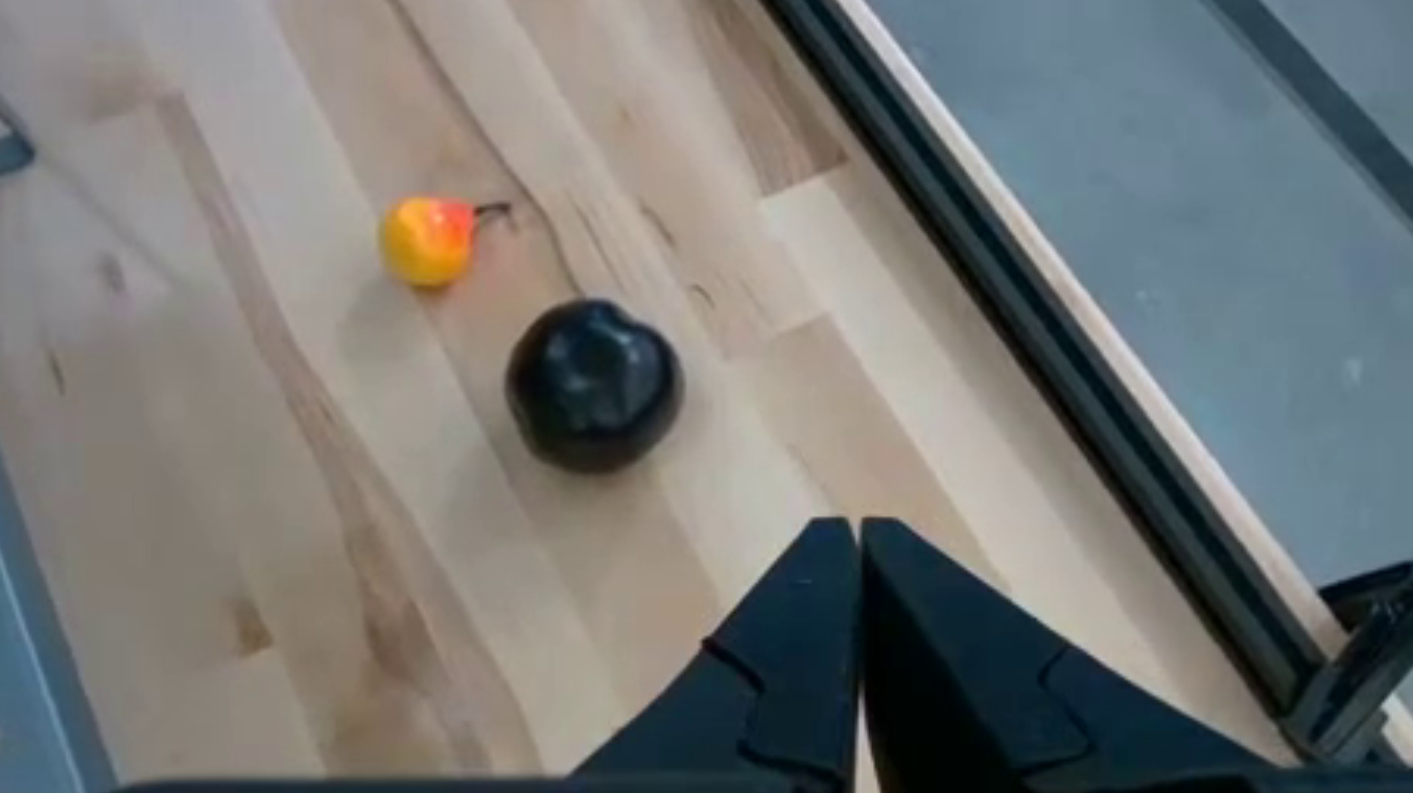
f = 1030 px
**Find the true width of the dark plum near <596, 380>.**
about 5.6cm

